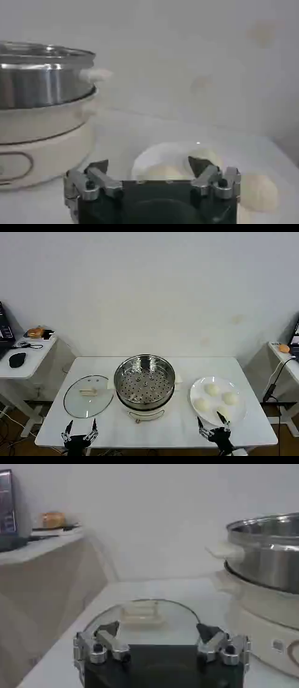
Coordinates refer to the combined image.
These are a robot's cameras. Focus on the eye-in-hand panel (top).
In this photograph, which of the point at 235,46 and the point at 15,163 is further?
the point at 235,46

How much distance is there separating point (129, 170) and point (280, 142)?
57.2 centimetres

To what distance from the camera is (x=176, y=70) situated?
677mm

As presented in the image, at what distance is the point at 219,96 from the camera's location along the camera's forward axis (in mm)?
686

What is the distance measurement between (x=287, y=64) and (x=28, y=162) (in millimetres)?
722

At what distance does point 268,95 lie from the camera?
0.662 meters

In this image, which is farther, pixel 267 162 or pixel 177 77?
pixel 177 77

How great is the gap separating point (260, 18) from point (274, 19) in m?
0.038

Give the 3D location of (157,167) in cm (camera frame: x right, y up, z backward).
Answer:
(1.7, -11.4, -41.2)

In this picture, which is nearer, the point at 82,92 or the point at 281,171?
the point at 82,92

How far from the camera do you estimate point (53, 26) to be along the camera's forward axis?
2.270 feet

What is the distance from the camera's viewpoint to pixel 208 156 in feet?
1.595

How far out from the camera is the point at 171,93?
705mm

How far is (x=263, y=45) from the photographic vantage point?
617mm

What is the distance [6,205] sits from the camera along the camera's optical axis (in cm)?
30.1

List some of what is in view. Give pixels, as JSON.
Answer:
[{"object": "bun", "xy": [166, 171]}]

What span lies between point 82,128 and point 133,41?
1.277 ft

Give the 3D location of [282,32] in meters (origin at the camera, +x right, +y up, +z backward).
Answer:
(0.385, 0.230, -0.599)
